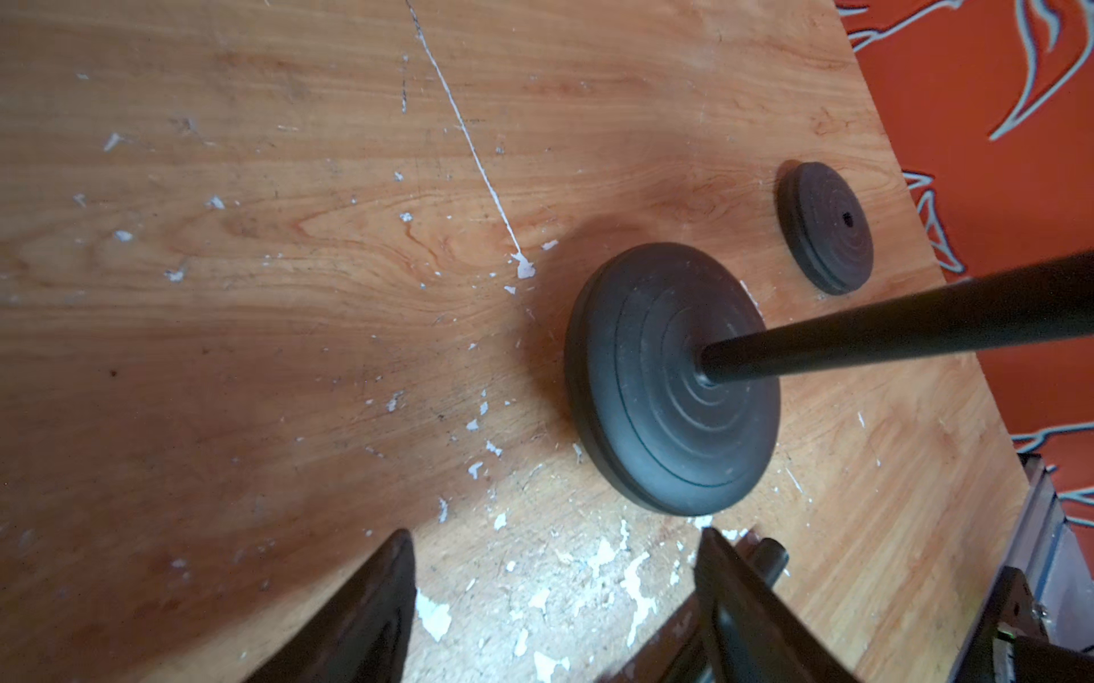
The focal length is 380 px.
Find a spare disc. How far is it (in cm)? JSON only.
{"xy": [829, 227], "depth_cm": 30.6}
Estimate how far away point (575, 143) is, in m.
0.226
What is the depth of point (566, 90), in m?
0.232
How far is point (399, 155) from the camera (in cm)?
17.4
